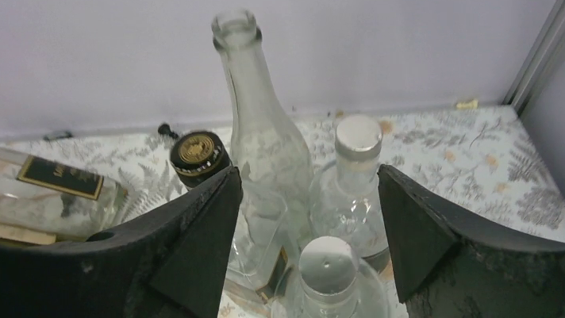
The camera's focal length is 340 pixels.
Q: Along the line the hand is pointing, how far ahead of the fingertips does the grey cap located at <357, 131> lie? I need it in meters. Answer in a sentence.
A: The forward offset of the grey cap located at <357, 131> from the gripper's fingertips along the gripper's pointing direction is 0.072 meters.
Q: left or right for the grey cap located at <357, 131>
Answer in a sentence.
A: Horizontally, the grey cap located at <357, 131> is offset from the gripper to the right.
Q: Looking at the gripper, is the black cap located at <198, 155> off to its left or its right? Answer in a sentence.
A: To reach the black cap located at <198, 155>, the hand has to go left.
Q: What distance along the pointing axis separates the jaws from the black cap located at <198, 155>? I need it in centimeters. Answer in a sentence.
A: The gripper's remaining advance to be level with the black cap located at <198, 155> is 2.3 centimeters.
